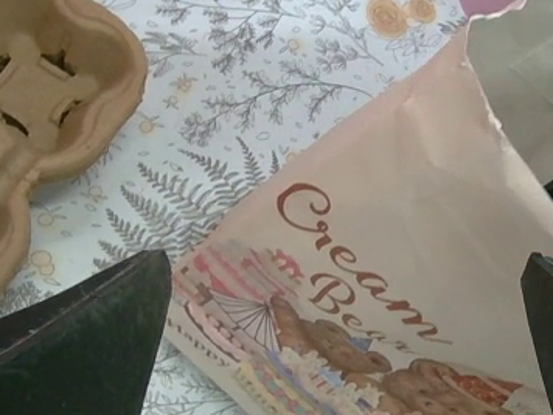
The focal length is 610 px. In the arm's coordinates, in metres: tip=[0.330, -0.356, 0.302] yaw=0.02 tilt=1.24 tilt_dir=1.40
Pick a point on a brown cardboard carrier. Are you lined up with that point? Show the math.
Brown cardboard carrier: at (25, 73)
Where the gripper would land if it went straight down: (140, 341)
Gap right in the image ≈ -0.089 m
Gap up in the image ≈ 0.150 m
Image right, in the arm's axes = (cos(yaw), sin(yaw)) = (cos(0.02), sin(0.02)) = (1.000, 0.020)
Image up, in the arm's axes = (-sin(yaw), cos(yaw)) = (-0.020, 1.000)
Move = gap right × image right + gap up × image up = -0.089 × (1.000, 0.020) + 0.150 × (-0.020, 1.000) = (-0.092, 0.148) m
Goal = tip + move = (0.330, -0.356) + (-0.092, 0.148) = (0.238, -0.208) m
Length of the move = √((-0.092)² + 0.148²) = 0.174 m
Lined up (within 0.02 m)? 0.174 ≥ 0.02, so no
